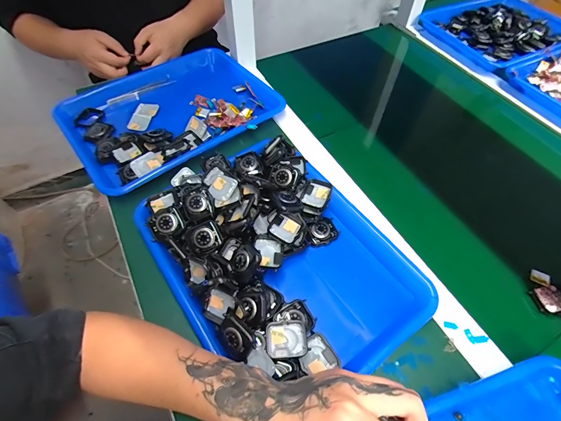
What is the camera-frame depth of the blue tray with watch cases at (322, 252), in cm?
38.4
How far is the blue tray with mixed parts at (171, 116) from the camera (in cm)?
56.9
